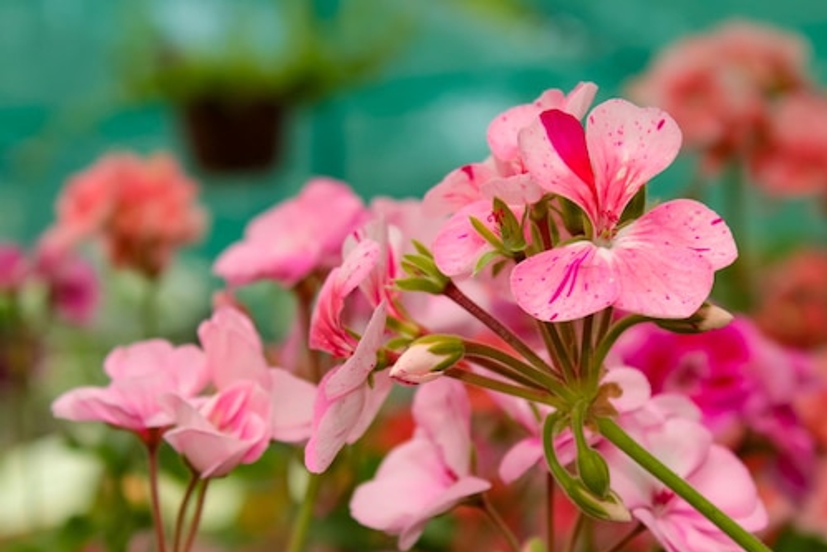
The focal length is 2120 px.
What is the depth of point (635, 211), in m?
0.351
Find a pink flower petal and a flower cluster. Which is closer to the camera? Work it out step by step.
Pink flower petal: at (628, 150), depth: about 34.4 cm
Flower cluster: at (796, 128), depth: about 82.2 cm
Depths: 34.4 < 82.2
Answer: pink flower petal
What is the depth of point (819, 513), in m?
0.600
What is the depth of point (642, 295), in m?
0.332
